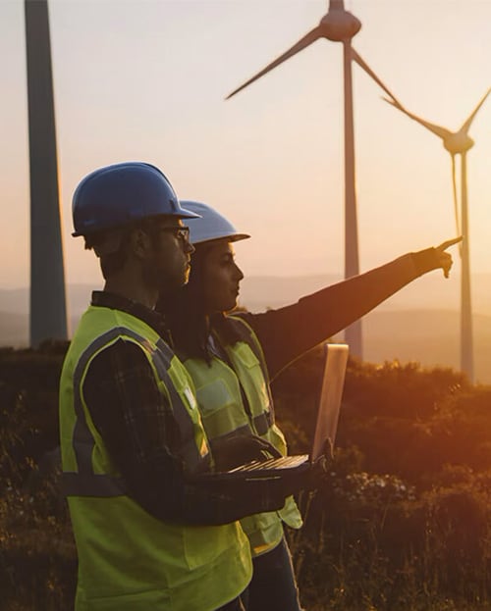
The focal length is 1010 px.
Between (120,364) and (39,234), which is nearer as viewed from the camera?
(120,364)

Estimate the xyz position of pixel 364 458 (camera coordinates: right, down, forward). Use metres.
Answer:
(1.29, 1.66, 10.91)

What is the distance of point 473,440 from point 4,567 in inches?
251

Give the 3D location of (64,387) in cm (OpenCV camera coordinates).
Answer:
(-45, 20, 249)

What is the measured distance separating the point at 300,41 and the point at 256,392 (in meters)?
21.7

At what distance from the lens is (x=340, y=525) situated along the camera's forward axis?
7.98 m

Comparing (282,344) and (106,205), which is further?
(282,344)

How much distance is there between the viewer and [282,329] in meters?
3.69

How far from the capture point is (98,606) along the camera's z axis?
2.51 meters

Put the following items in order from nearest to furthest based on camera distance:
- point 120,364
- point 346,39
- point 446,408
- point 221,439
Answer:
point 120,364 → point 221,439 → point 446,408 → point 346,39

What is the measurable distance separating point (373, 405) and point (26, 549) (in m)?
8.34

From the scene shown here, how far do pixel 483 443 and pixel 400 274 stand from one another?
7756mm

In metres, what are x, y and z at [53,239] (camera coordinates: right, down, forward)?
(-4.26, -1.46, 22.38)

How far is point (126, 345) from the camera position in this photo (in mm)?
2354

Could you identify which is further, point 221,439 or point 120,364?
point 221,439

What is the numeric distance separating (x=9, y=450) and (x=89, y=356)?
922 cm

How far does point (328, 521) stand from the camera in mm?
8125

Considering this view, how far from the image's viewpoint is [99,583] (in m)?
2.50

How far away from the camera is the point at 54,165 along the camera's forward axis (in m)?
22.2

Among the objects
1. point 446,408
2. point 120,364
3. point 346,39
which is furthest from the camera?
point 346,39

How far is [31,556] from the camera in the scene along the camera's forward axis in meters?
6.88

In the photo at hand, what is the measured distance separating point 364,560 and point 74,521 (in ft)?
15.6

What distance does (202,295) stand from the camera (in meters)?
3.34
